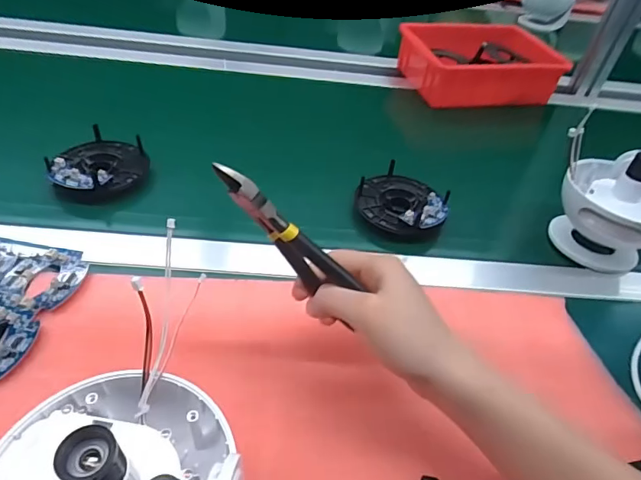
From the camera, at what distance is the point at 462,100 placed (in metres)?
0.72

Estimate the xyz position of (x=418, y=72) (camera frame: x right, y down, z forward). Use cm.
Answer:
(17.0, -29.2, 77.8)

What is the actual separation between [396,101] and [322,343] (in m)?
0.54

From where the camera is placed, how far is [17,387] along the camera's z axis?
0.31 meters

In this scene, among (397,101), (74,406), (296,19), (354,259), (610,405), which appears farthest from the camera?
(296,19)

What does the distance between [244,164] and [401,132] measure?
280 millimetres

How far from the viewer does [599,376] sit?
0.37m

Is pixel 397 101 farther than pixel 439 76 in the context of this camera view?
Yes

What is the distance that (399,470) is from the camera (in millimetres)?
299

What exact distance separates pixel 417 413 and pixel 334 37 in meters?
1.07

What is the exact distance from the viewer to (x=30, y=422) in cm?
23.2

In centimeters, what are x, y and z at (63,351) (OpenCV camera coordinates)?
(-19.3, 8.4, 33.7)

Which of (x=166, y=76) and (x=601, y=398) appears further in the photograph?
(x=166, y=76)

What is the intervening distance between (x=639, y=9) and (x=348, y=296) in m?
0.80

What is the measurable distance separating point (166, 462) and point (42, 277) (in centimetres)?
23.4

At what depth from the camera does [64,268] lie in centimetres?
38.5

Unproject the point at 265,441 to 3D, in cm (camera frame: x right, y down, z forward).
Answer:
(-3.7, 13.7, 30.4)

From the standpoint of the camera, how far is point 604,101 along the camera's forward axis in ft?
3.71

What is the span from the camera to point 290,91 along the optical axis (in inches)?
29.84

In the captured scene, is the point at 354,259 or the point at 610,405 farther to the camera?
the point at 610,405

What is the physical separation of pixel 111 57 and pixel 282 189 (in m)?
0.35

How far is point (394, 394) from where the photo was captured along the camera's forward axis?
330mm

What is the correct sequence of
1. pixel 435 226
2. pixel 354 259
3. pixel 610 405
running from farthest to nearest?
1. pixel 435 226
2. pixel 610 405
3. pixel 354 259
